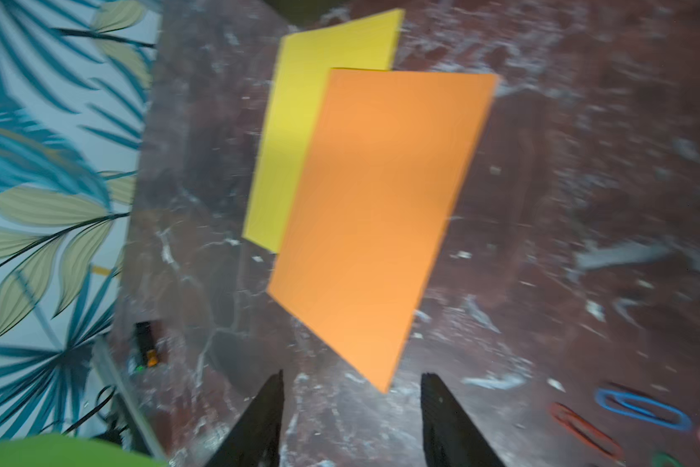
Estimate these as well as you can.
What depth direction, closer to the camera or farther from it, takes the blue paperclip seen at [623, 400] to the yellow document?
farther
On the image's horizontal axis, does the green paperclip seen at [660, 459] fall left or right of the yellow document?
right
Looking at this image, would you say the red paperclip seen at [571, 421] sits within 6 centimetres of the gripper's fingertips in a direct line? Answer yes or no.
No.
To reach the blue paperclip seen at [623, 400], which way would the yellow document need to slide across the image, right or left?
right
